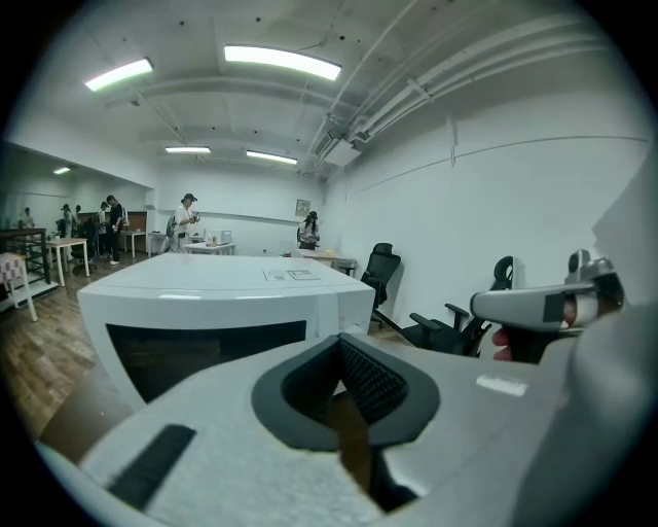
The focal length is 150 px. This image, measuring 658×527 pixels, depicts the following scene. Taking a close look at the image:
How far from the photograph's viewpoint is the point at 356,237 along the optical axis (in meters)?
3.000

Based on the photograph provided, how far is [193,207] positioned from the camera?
11.717 feet

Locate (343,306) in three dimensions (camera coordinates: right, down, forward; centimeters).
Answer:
(1.7, 6.9, 23.3)

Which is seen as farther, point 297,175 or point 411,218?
point 297,175

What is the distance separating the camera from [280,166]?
4.161 metres

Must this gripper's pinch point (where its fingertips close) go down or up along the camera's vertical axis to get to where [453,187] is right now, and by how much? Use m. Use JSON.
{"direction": "up", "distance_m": 0.806}

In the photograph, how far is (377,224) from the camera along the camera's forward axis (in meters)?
2.422

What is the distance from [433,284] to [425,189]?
1.111 metres

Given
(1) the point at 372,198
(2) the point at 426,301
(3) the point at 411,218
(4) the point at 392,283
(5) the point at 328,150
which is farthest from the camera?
(5) the point at 328,150

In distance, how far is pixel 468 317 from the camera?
1.074 m

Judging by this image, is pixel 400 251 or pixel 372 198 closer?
pixel 400 251

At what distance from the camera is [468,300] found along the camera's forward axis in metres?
1.115

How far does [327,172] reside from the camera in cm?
447.5

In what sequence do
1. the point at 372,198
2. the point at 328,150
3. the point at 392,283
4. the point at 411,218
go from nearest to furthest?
the point at 411,218
the point at 392,283
the point at 372,198
the point at 328,150

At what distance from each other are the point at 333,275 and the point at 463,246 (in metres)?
1.517

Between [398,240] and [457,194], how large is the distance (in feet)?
3.033

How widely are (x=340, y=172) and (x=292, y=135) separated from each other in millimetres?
1561

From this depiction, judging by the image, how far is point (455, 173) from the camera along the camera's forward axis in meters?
1.223

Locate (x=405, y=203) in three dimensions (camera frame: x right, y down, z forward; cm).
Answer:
(97.2, -77.5, 189.1)

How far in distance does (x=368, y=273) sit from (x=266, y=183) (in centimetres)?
419.1

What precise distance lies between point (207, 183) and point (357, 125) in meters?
4.383

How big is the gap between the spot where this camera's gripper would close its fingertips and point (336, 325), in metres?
0.131

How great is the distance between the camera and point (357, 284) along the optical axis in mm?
273

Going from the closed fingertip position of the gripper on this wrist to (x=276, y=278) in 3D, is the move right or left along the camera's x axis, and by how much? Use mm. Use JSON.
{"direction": "left", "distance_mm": 101}

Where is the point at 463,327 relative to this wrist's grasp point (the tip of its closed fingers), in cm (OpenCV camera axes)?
(120.0, 56.4, 101.4)

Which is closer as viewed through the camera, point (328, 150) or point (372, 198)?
point (372, 198)

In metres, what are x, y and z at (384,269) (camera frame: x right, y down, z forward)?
(0.661, 0.101, 1.941)
